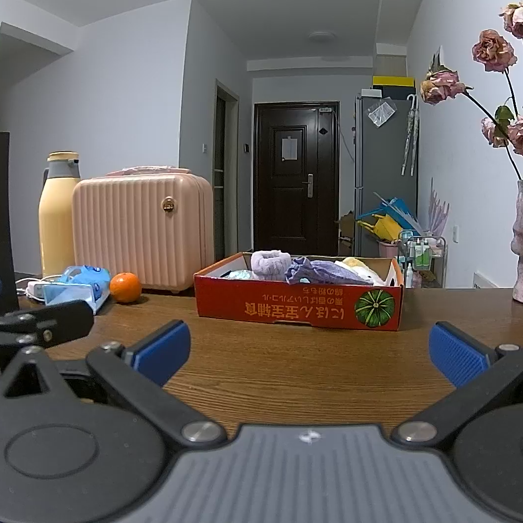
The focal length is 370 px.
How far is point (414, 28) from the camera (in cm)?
293.2
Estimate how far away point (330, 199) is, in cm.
495.1
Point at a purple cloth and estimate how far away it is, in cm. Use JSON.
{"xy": [322, 272], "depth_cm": 51.5}
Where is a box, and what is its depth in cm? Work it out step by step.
Location: (254, 301)
Edge pixels: (195, 286), (402, 295)
Apparent size = √((402 - 195)² + (295 - 286)²) = 207 px
True size ≈ 32.1 cm
Distance = focal length × true size / apparent size = 370 × 32.1 / 207 = 57.4 cm
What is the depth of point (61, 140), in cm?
287.5
